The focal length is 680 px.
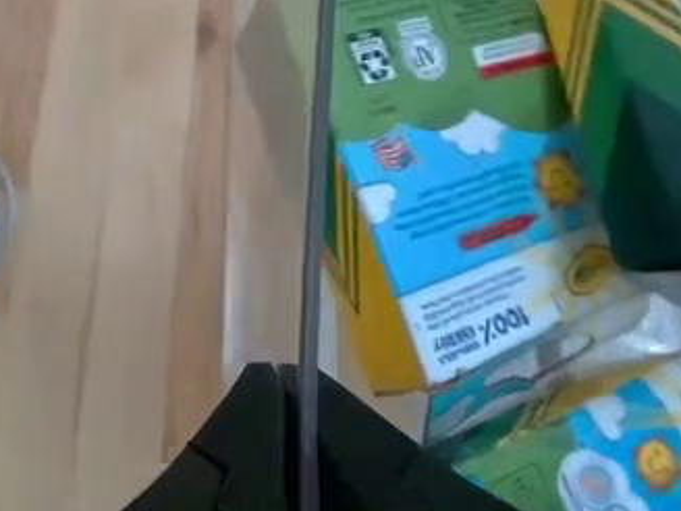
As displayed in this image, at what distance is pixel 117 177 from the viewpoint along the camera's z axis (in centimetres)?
38.0

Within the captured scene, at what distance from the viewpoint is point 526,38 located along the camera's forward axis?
0.18 meters

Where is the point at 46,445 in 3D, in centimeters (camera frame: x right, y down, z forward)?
(-15.2, 9.9, 32.6)

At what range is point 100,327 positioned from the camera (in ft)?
1.16

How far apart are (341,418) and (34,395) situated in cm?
30.0

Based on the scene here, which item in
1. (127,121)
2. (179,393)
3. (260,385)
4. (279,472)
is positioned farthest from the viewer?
(127,121)

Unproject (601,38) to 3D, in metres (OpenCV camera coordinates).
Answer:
(0.059, -0.050, 0.170)

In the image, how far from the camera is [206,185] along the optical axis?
400mm

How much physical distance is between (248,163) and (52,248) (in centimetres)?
13.0

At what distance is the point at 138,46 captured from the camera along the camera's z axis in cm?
40.9

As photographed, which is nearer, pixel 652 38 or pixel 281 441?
pixel 281 441

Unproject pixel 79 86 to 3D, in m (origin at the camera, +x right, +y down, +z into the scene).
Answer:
(-0.157, -0.102, 0.387)

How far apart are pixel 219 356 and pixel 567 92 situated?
0.25m

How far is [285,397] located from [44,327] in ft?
0.97

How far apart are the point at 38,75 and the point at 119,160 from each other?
7.1 cm

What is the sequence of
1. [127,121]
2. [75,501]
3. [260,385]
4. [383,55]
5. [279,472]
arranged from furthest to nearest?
1. [127,121]
2. [75,501]
3. [383,55]
4. [260,385]
5. [279,472]

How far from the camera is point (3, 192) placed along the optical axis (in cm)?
34.9

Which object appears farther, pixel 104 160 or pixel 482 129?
pixel 104 160

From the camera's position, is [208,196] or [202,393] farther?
[208,196]

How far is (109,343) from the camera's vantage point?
0.35 m

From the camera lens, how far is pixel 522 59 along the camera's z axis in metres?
0.18

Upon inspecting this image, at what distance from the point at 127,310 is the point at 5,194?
95mm

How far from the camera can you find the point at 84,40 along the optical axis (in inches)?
15.60
